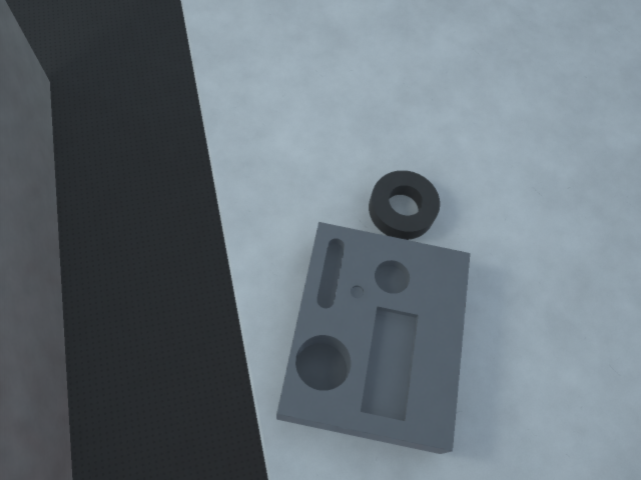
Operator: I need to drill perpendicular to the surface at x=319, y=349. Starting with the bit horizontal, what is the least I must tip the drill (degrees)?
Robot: 89
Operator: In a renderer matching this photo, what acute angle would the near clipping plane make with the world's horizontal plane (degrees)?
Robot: 24
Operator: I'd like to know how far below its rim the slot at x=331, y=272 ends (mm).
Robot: 11
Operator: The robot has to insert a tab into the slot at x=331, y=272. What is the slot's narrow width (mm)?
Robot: 15
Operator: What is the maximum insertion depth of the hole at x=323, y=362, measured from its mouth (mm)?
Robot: 28
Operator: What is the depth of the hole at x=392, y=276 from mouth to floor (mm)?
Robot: 13
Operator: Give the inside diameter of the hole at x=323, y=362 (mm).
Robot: 44
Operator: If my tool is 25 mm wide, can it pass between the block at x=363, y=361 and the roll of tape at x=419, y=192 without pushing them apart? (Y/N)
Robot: N
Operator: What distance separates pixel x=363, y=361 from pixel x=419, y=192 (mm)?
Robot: 176
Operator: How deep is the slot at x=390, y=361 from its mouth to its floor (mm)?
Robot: 8
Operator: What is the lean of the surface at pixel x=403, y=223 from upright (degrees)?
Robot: 90
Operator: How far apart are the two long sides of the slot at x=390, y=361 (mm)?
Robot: 35
